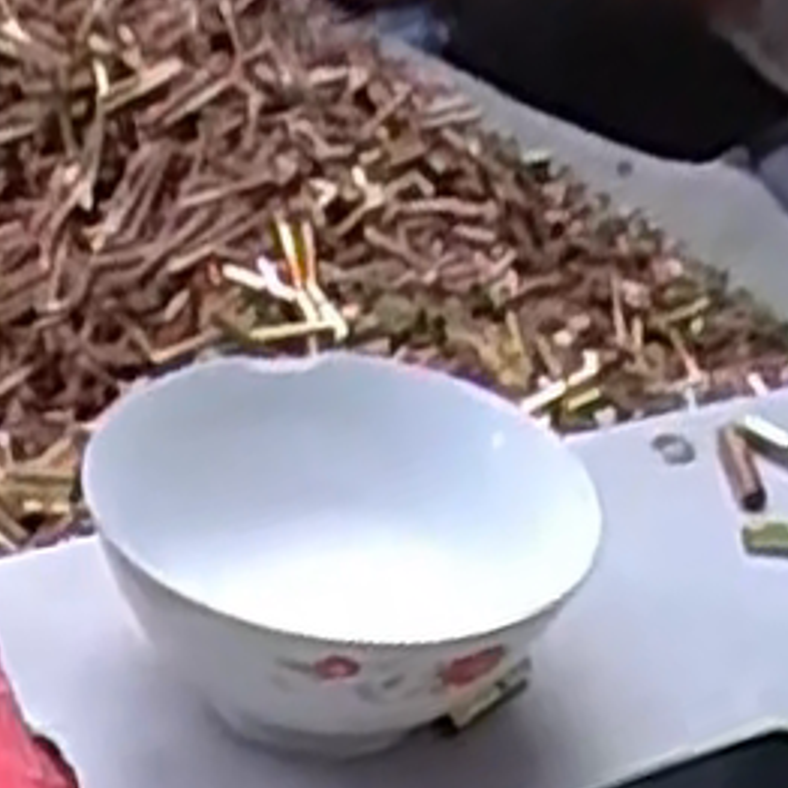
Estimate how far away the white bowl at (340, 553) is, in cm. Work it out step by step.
Edges: (86, 514), (604, 514)
Physical size ~ 15.5 cm
Size in pixels = 604 - 86 = 518 px
Focal length ~ 1980 px
Distance = focal length * physical size / size in pixels = 1980 * 15.5 / 518 = 59.2 cm
